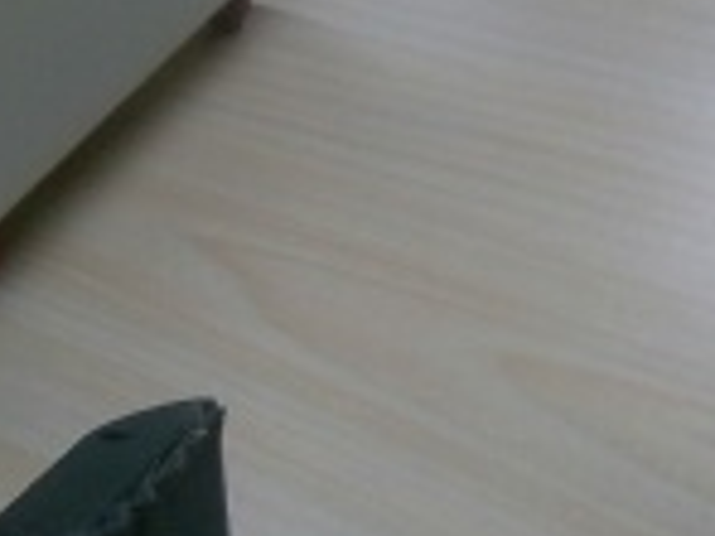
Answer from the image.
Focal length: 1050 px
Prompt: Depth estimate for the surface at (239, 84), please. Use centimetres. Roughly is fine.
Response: 32 centimetres

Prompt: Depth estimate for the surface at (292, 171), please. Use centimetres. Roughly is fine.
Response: 28 centimetres

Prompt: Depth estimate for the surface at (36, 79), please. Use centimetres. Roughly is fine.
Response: 25 centimetres

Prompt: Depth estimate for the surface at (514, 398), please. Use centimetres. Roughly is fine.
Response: 22 centimetres

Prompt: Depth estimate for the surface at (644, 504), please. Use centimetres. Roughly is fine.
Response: 19 centimetres

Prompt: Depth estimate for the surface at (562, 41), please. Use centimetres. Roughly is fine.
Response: 32 centimetres

